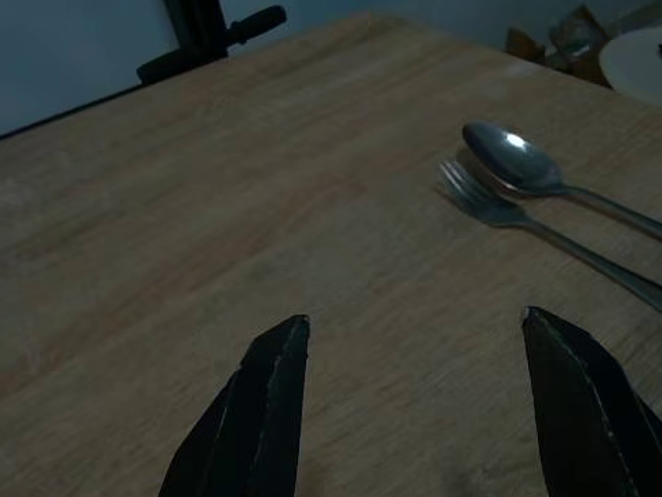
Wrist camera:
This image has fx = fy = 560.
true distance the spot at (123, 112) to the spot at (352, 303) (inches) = 11.0
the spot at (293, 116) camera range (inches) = 16.1
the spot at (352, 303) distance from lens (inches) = 10.4
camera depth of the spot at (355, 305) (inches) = 10.3
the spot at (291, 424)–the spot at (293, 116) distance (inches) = 13.4
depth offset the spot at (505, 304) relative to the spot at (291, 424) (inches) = 6.2
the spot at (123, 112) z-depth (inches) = 17.6
